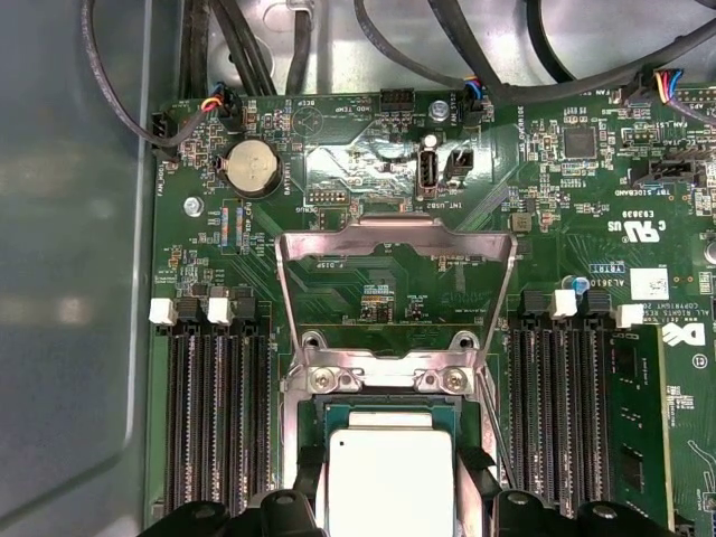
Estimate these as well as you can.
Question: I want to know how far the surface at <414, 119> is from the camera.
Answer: Roughly 169 millimetres from the viewpoint.

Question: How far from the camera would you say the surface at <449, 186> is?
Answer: The surface at <449, 186> sits about 166 millimetres away.

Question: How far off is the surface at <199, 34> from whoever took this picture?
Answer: About 193 millimetres from the camera.

